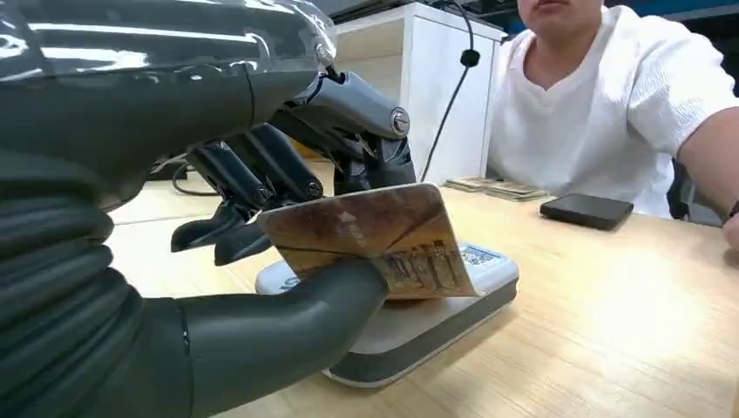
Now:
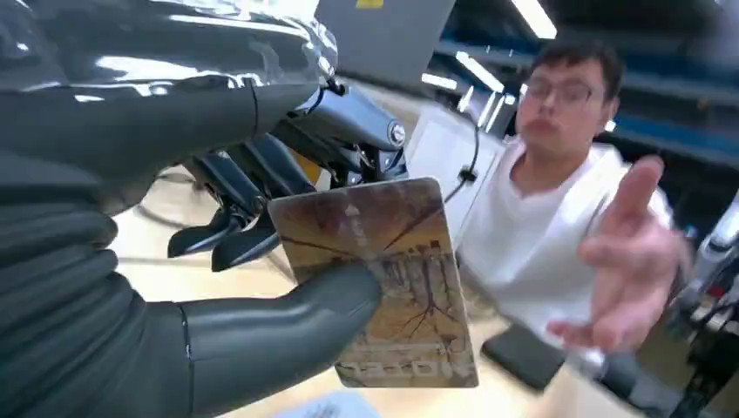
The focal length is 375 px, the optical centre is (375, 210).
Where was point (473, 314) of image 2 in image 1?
[524, 195]
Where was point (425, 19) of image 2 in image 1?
out of view
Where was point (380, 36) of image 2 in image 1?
out of view
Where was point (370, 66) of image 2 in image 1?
out of view
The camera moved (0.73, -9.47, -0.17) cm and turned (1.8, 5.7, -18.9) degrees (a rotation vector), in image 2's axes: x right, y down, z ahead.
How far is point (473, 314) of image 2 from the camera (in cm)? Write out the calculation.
In image 1: (524, 195)
Lens distortion: small
Without the rotation = (524, 195) rotated by (-1.8, -5.7, 18.9) degrees = (478, 248)
Disparity in y = 248 − 314 = -66 px
Pixels from centre = 248 − 210 = 38 px
Depth = (focal length × move down − pixels from centre × move ahead) ÷ disparity = (375 × (-9.47) − 38 × (-0.17)) ÷ (-66) = (-3551.25 − (-6.46)) ÷ (-66) = -3544.79 ÷ (-66) = 53.7 cm
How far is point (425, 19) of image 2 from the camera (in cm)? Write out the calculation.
In image 1: out of view, so can't triangulate
Depth ≈ 49.5 cm
